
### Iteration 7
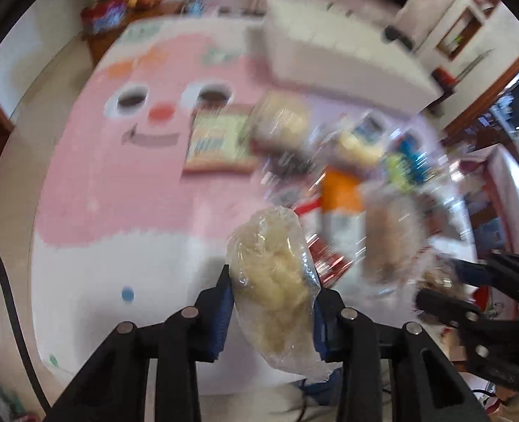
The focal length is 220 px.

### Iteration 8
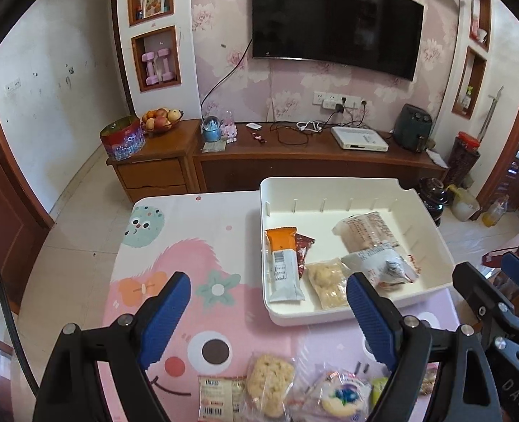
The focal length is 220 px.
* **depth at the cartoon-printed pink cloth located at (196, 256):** 38.7 centimeters
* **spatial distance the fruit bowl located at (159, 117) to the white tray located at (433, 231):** 128.3 centimeters
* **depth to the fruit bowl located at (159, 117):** 106.8 centimeters

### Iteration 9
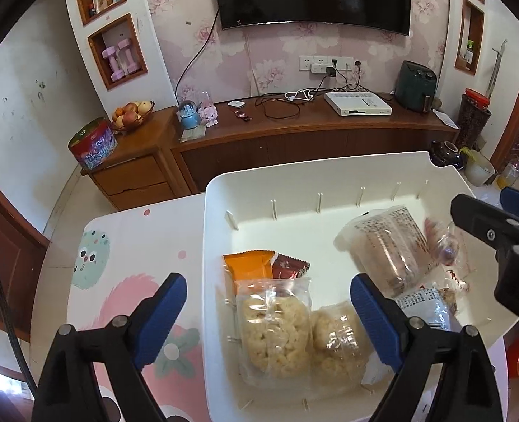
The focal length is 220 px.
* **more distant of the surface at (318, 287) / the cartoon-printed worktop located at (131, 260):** the cartoon-printed worktop located at (131, 260)
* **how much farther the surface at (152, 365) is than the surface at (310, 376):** 3.9 centimeters
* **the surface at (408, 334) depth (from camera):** 5.8 centimeters
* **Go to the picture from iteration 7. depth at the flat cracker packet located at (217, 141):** 21.1 centimeters
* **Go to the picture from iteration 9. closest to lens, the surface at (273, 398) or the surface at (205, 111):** the surface at (273, 398)

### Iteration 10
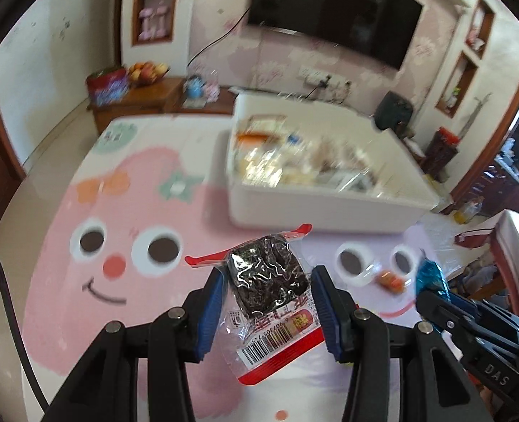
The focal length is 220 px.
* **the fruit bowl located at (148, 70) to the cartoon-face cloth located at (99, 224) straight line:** 111.3 centimeters
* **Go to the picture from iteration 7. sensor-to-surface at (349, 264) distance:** 18.5 centimeters
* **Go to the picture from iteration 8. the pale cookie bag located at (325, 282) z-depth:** 31.1 centimeters
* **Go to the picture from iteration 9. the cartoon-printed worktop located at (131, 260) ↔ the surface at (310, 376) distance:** 28.5 centimeters
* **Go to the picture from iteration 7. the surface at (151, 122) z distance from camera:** 22.3 centimeters
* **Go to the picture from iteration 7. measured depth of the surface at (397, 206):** 18.9 centimeters
